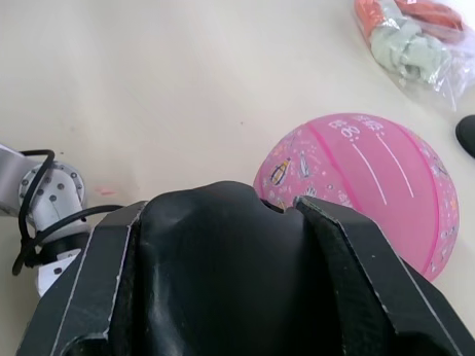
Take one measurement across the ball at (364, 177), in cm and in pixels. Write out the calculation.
True size: about 15.6 cm
Endpoints: (283, 138), (458, 223)
Size in pixels = sqrt((458 - 283)^2 + (223 - 138)^2) = 195 px
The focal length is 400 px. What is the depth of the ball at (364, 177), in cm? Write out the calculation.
Depth = focal length * true size / size in pixels = 400 * 15.6 / 195 = 32.0 cm
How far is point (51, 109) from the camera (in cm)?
53.3
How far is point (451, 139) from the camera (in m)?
0.578
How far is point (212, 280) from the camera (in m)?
0.071
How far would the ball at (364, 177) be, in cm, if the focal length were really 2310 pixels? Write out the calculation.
Depth = focal length * true size / size in pixels = 2310 * 15.6 / 195 = 184.8 cm
